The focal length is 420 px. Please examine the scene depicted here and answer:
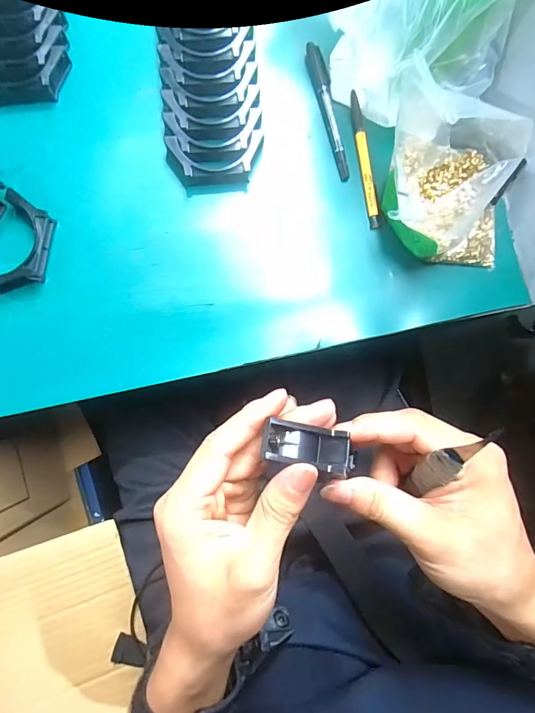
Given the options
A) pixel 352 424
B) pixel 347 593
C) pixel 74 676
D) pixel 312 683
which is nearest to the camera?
pixel 352 424

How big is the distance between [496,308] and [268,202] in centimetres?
24.5

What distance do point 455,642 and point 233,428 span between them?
274mm

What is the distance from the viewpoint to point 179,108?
1.287ft

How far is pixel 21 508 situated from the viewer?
539 millimetres

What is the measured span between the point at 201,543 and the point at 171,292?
0.256 metres

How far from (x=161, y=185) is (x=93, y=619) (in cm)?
45.2

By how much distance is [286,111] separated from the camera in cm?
41.4

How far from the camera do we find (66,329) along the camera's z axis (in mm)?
396

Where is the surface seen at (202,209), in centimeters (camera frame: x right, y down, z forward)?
(-6.2, -14.1, 40.3)

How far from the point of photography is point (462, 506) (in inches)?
8.42

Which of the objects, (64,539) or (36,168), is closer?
(36,168)

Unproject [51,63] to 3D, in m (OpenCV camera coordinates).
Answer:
(-0.202, -0.274, 0.392)

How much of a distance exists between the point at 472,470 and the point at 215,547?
0.440 ft

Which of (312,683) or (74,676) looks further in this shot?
(74,676)

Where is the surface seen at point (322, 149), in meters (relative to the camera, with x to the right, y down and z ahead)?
(0.054, -0.204, 0.413)

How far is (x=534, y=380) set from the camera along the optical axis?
36.14 inches

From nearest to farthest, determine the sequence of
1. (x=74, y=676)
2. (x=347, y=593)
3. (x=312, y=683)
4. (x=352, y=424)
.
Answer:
(x=352, y=424) → (x=312, y=683) → (x=347, y=593) → (x=74, y=676)

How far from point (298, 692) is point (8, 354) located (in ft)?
1.249

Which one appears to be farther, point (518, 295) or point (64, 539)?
point (64, 539)

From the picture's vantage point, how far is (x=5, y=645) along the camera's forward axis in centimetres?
43.4

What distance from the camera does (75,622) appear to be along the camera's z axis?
17.12 inches

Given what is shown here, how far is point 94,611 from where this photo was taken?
44.4 cm
